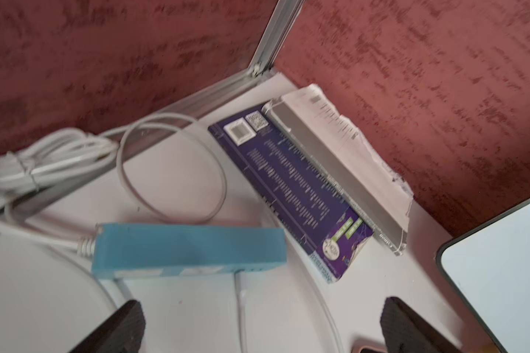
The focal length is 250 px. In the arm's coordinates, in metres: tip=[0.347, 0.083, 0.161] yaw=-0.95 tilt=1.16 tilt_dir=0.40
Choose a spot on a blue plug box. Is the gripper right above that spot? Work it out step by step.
Blue plug box: at (188, 253)
Where the gripper would land: (179, 339)
Gap right in the image ≈ -0.011 m (measured parallel to the ground, though from here the point appears right of the landing spot)
Gap up in the image ≈ 0.055 m
Image right, in the arm's axes = (cos(yaw), sin(yaw)) = (cos(-0.95), sin(-0.95)) = (0.582, -0.813)
Image up, in the arm's axes = (-sin(yaw), cos(yaw)) = (0.813, 0.582)
Move = gap right * image right + gap up * image up = -0.011 * (0.582, -0.813) + 0.055 * (0.813, 0.582) = (0.038, 0.041) m
Target = tip + move = (0.347, 0.083) + (0.038, 0.041) = (0.385, 0.124) m
Length of the move = sqrt(0.038^2 + 0.041^2) = 0.056 m
Lined up (within 0.02 m)? 0.056 >= 0.02, so no
